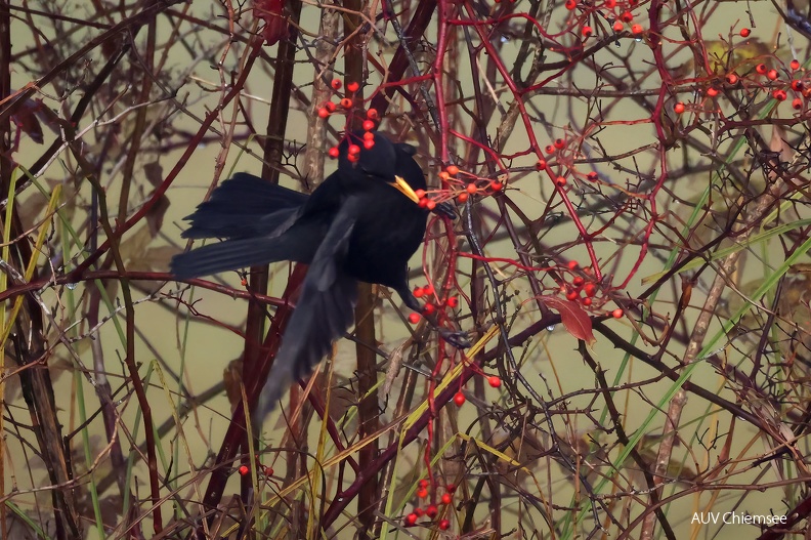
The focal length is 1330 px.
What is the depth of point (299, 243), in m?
0.875
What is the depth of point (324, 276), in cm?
82.9
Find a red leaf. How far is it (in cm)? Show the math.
Location: (572, 318)
Opposite edges: (550, 296), (595, 340)
Size in the image = √((595 − 550)² + (340 − 296)²) = 63 px
True size ≈ 4.5 cm
Distance from the camera = focal length × true size ÷ size in the image = 1330 × 4.5 ÷ 63 = 95.0 cm
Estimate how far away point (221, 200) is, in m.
0.937
